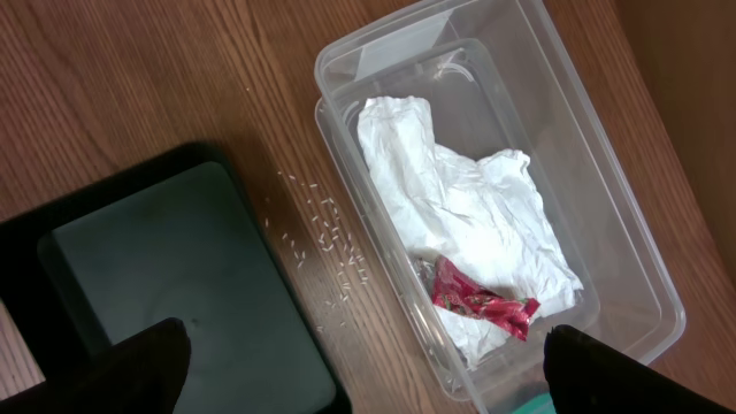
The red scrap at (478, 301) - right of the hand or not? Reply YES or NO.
YES

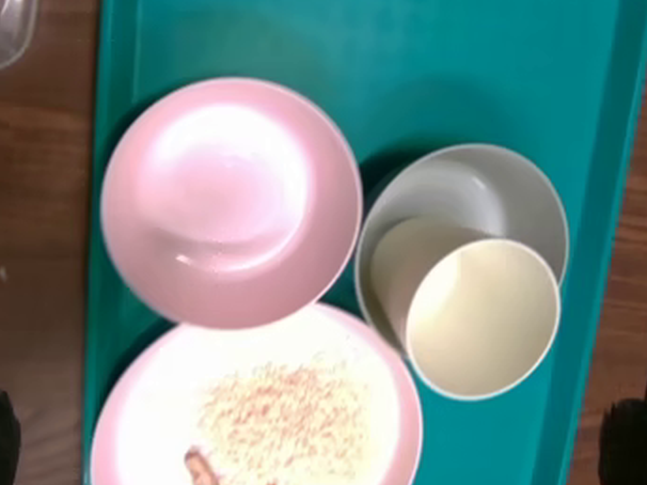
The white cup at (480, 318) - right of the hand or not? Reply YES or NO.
YES

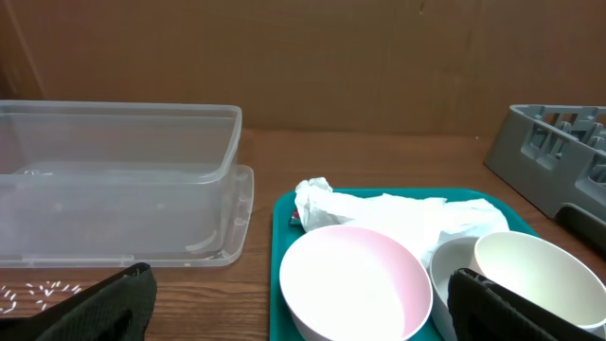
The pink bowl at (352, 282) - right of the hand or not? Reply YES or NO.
YES

